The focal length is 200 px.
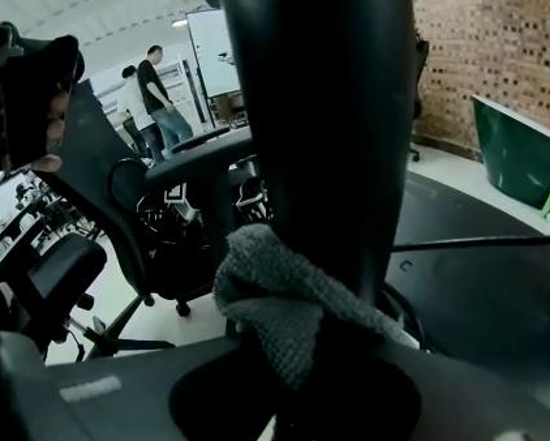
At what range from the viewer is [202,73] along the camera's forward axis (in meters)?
1.65

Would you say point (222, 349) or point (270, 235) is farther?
point (270, 235)

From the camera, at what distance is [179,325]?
2.705 feet

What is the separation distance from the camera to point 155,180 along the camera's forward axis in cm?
24.5

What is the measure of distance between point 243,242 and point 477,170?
2386 mm

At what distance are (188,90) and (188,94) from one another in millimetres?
84

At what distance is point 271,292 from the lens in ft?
0.29

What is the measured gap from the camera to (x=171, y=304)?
93.0cm

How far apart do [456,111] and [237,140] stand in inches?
97.17

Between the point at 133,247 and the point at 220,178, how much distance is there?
289mm

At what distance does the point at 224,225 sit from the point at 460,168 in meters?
2.22

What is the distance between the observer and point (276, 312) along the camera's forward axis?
0.08 m

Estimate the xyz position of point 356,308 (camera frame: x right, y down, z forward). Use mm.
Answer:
(37, 41, 81)

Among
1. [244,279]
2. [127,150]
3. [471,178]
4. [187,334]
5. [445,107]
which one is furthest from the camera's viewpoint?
[445,107]

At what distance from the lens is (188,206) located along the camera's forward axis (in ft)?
1.37

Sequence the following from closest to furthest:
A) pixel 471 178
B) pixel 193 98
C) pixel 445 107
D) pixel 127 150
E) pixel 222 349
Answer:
pixel 222 349
pixel 127 150
pixel 471 178
pixel 445 107
pixel 193 98

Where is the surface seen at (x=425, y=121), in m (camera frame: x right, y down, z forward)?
(1.727, -1.191, 1.766)

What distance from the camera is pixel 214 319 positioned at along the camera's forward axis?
0.81m

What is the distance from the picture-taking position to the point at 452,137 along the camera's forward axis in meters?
1.56

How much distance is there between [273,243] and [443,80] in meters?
2.60

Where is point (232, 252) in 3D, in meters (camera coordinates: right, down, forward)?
(-0.021, 0.016, 0.095)

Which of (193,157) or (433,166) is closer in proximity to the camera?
(193,157)

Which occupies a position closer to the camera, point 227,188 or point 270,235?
point 270,235
